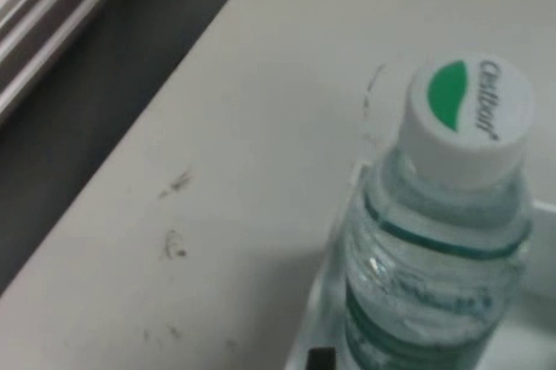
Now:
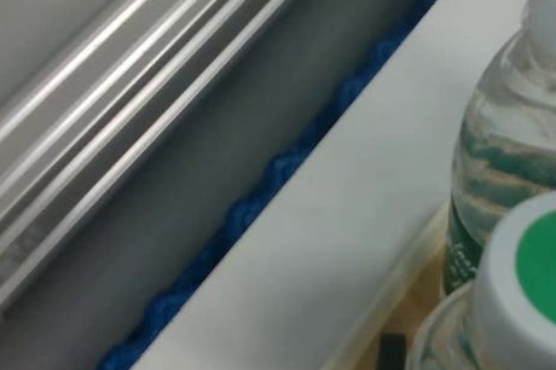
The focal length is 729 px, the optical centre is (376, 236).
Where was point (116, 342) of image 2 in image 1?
out of view
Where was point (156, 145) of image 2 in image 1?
out of view
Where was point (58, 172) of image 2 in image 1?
out of view
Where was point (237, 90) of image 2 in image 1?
out of view
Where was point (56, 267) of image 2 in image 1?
out of view
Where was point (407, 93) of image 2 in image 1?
out of view
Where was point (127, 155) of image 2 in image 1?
out of view
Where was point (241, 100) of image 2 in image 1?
out of view
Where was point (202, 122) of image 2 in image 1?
out of view
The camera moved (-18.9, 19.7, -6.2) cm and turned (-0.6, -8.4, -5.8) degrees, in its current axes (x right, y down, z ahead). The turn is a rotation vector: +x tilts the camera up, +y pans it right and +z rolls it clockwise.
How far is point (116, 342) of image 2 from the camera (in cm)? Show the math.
Same point in image 1: out of view, so can't triangulate
Depth ≈ 53.3 cm
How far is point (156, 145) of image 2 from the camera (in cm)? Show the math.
Same point in image 1: out of view, so can't triangulate
Depth ≈ 45.7 cm
